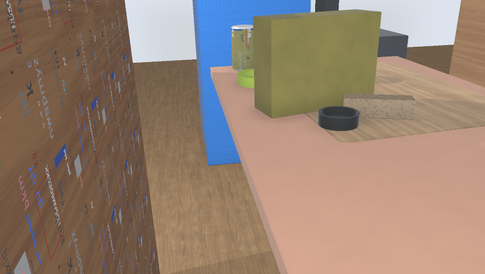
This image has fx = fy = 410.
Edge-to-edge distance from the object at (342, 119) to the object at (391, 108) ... 0.4 centimetres
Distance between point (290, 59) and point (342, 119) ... 14.6 centimetres
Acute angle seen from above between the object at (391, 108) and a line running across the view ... 11 degrees
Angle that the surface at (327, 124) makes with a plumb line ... 1 degree
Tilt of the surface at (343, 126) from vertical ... 1 degree
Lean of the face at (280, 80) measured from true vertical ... 0 degrees
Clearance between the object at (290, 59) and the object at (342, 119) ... 4.3 centimetres
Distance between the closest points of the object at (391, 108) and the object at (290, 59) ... 2.3 centimetres
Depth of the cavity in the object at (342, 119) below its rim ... 1.7 centimetres
